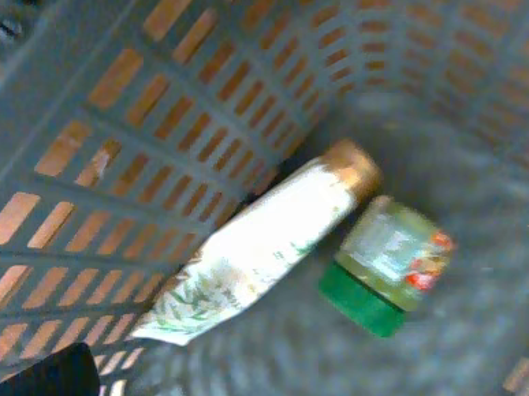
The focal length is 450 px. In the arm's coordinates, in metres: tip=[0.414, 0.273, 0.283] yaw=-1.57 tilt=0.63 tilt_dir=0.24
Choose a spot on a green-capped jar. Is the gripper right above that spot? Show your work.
Green-capped jar: pixel (387, 262)
Going straight down, the gripper lands at: (370, 306)
Error right in the picture: about 0.011 m
Error up in the picture: about 0.028 m
Picture right, in the arm's axes = (cos(yaw), sin(yaw)) = (cos(-1.57), sin(-1.57)) = (0.001, -1.000)
Picture up, in the arm's axes = (-sin(yaw), cos(yaw)) = (1.000, 0.001)
Move = error right * picture right + error up * picture up = 0.011 * (0.001, -1.000) + 0.028 * (1.000, 0.001) = (0.028, -0.011) m
Goal = tip + move = (0.414, 0.273) + (0.028, -0.011) = (0.442, 0.262) m
Length of the move = sqrt(0.028^2 + (-0.011)^2) = 0.030 m
Lined up (within 0.02 m)? 0.030 >= 0.02, so no
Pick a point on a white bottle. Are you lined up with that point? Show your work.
White bottle: pixel (278, 241)
Going straight down, the gripper lands at: (370, 306)
Error right in the picture: about -0.069 m
Error up in the picture: about 0.045 m
Picture right, in the arm's axes = (cos(yaw), sin(yaw)) = (cos(-1.57), sin(-1.57)) = (0.001, -1.000)
Picture up, in the arm's axes = (-sin(yaw), cos(yaw)) = (1.000, 0.001)
Move = error right * picture right + error up * picture up = -0.069 * (0.001, -1.000) + 0.045 * (1.000, 0.001) = (0.045, 0.069) m
Goal = tip + move = (0.414, 0.273) + (0.045, 0.069) = (0.459, 0.342) m
Length of the move = sqrt(0.045^2 + 0.069^2) = 0.082 m
Lined up (within 0.02 m)? 0.082 >= 0.02, so no
